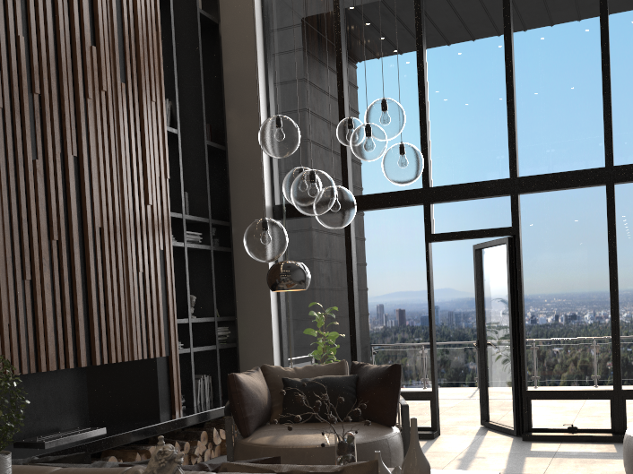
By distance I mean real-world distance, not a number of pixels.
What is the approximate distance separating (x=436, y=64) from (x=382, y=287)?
2.29m

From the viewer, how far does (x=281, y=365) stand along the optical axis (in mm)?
8494

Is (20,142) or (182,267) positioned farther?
(182,267)

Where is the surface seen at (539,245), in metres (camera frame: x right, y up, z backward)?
(2.14, -0.10, -7.66)

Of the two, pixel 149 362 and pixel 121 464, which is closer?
pixel 121 464

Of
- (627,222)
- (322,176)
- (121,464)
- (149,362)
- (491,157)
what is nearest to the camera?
(121,464)

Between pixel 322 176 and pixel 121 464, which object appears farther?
pixel 322 176

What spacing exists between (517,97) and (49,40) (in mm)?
4324

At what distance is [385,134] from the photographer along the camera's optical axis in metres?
4.02

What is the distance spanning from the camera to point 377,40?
845 cm

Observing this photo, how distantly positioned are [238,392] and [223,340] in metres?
2.49

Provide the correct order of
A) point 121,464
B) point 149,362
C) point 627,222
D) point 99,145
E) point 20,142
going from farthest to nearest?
point 627,222
point 149,362
point 99,145
point 20,142
point 121,464

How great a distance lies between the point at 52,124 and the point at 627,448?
4.73 m

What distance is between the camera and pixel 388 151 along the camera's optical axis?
450 cm

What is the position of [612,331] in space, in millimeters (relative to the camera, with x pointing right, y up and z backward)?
(2733, -871, -7242)

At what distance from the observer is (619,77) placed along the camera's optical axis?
7.52m

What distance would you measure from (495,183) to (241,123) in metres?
2.79

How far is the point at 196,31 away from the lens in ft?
27.6

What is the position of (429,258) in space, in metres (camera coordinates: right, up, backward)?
(1.13, -0.22, -7.96)

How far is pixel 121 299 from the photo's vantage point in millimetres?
6404

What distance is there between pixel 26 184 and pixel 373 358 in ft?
13.4

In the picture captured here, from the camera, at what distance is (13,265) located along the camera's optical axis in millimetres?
5379

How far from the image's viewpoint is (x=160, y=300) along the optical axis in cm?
693
